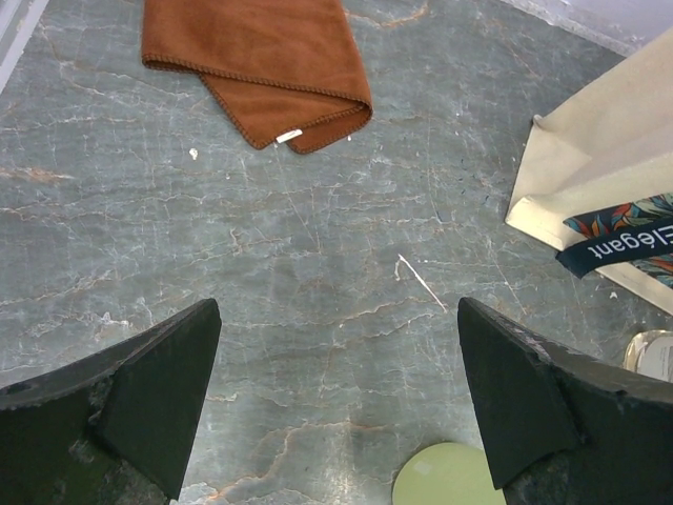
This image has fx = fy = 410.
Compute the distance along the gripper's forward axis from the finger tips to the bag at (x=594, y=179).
Looks like 19.1 cm.
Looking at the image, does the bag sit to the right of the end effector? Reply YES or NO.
YES
